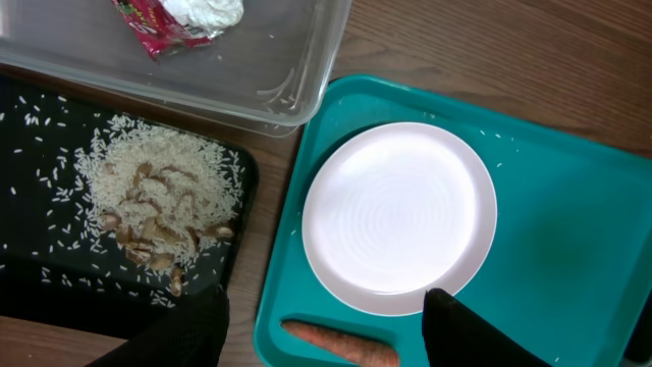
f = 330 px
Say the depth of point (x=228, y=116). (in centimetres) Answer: 29.2 centimetres
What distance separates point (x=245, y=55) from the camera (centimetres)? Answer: 28.1 centimetres
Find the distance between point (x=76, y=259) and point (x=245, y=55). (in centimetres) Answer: 23.8 centimetres
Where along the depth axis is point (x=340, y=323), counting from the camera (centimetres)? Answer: 34.0 centimetres
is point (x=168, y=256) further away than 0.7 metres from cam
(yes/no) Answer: no
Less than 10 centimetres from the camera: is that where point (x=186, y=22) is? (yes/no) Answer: no
